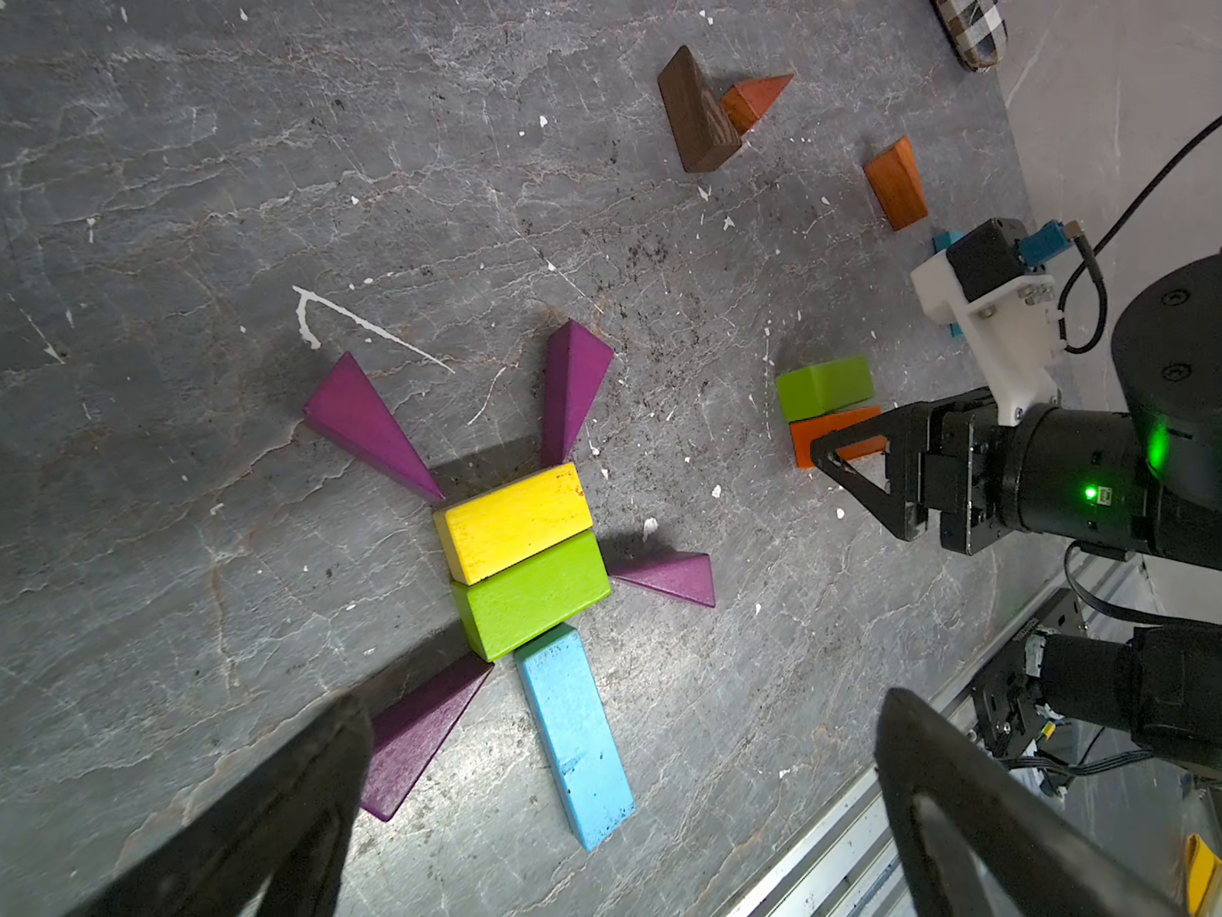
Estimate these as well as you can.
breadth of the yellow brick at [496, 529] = 0.029 metres.
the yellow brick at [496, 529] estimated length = 0.061 metres.
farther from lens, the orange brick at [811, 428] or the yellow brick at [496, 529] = The orange brick.
